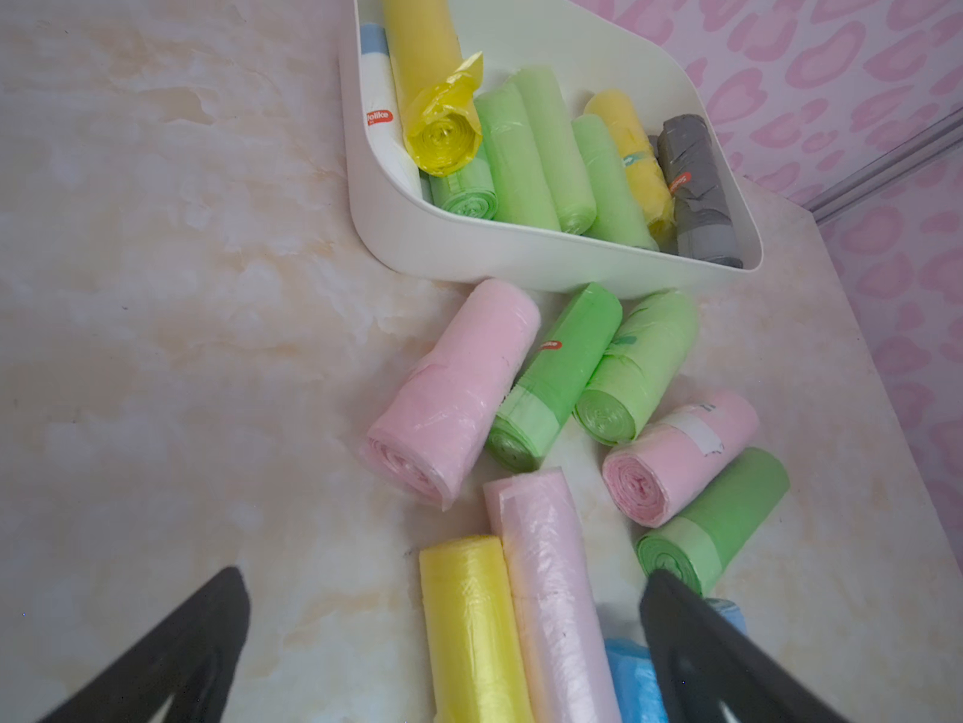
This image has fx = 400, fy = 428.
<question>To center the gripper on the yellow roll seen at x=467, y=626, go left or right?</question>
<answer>right</answer>
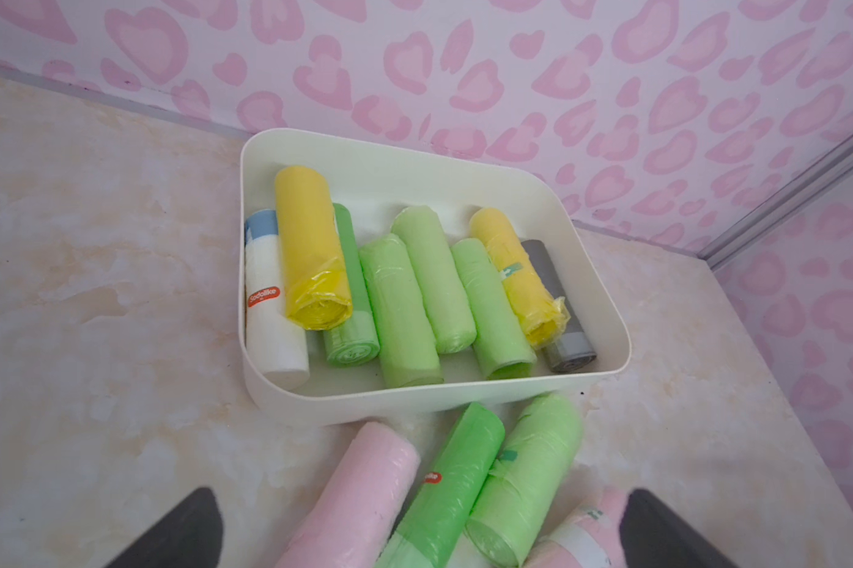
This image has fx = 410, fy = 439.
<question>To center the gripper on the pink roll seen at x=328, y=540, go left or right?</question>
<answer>left</answer>
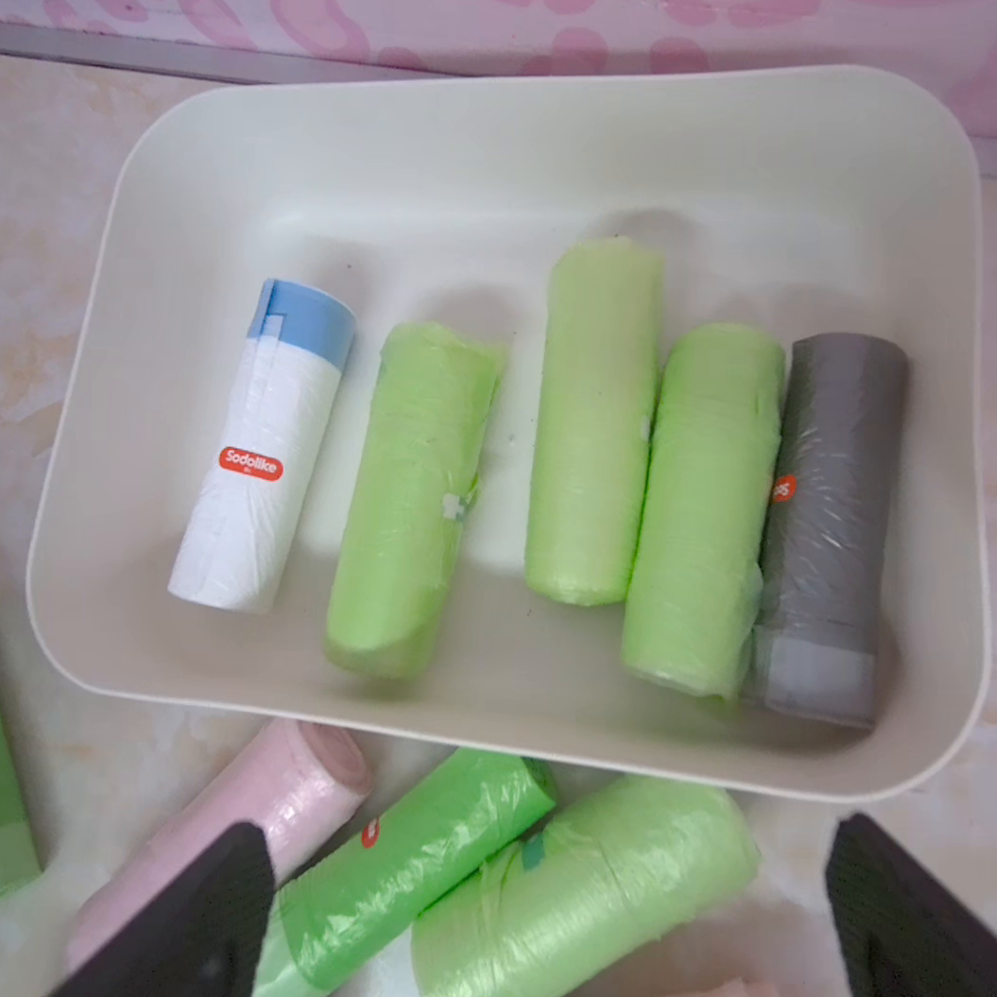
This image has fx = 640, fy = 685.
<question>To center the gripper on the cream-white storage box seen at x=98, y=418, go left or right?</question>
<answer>left</answer>
